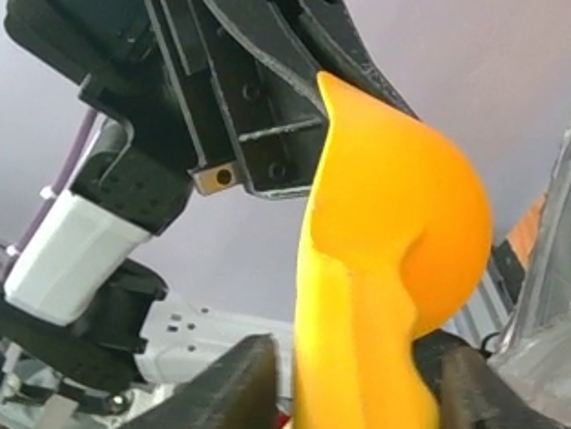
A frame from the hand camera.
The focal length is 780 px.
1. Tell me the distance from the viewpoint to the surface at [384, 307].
The surface at [384, 307] is at a depth of 13.8 cm.
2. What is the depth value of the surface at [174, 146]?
The surface at [174, 146] lies at roughly 40.8 cm from the camera.
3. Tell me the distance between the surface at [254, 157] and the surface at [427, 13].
In the real scene, the surface at [254, 157] and the surface at [427, 13] are separated by 55.3 cm, point to point.
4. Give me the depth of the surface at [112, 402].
The surface at [112, 402] sits 64.9 cm from the camera.
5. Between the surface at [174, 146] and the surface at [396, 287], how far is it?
Measured in 3D, the distance from the surface at [396, 287] to the surface at [174, 146] is 27.6 cm.
